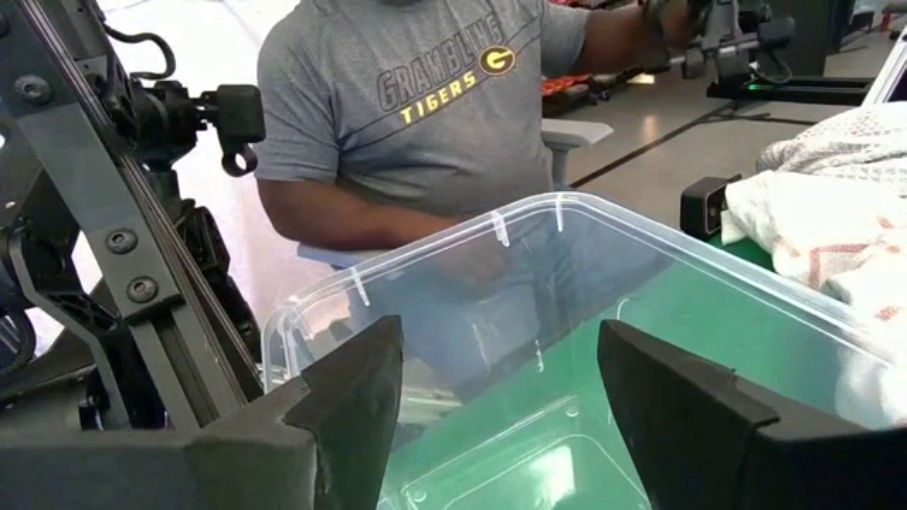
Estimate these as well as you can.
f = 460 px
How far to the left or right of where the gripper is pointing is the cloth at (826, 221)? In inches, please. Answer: right: 10 in
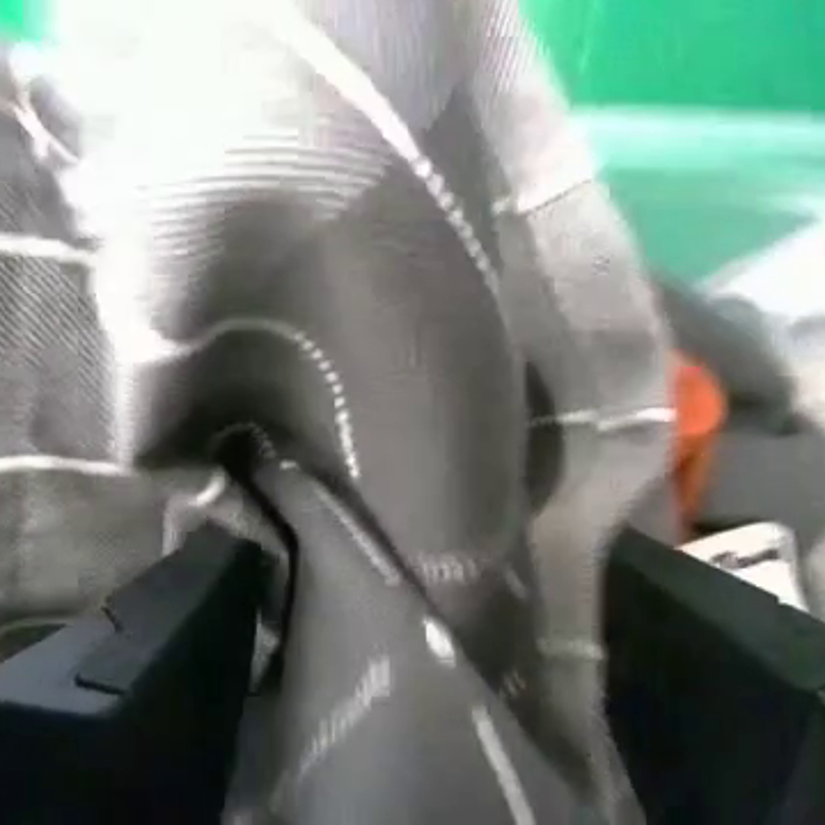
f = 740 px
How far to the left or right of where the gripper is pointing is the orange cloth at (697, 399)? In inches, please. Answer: right: 2 in
